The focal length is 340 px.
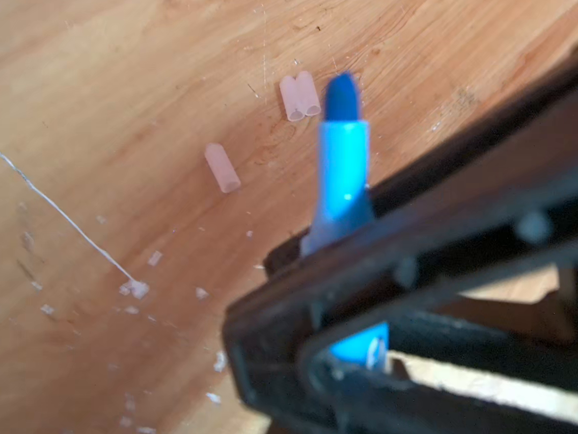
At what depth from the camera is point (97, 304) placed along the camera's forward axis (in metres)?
0.27

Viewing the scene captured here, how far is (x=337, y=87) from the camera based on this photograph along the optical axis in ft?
0.23

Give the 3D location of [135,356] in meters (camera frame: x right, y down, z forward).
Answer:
(-0.098, 0.084, 0.255)

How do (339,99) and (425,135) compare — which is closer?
(339,99)

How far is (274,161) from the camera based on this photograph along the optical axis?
0.29m

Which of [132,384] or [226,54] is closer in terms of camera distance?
[132,384]

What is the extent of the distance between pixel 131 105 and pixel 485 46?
345 mm

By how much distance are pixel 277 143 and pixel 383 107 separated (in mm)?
102

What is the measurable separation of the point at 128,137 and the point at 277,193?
0.442 ft

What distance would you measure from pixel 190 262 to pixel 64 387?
0.10 metres

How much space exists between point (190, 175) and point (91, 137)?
0.09 meters

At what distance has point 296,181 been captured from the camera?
28.4cm

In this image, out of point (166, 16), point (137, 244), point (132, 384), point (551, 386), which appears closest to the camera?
point (551, 386)

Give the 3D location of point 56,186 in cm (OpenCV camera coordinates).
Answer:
(-17.6, -2.4, 29.9)

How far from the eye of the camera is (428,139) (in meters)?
0.29

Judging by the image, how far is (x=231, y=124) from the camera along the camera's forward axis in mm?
306

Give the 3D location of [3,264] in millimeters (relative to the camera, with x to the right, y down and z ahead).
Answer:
(-197, 29, 282)

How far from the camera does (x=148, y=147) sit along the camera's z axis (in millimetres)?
304

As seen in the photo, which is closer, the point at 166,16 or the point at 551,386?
the point at 551,386

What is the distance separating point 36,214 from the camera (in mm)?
293

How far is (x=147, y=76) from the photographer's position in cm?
32.8

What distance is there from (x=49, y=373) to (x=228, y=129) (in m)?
0.20

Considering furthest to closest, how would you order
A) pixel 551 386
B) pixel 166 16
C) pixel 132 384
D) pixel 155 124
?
pixel 166 16
pixel 155 124
pixel 132 384
pixel 551 386
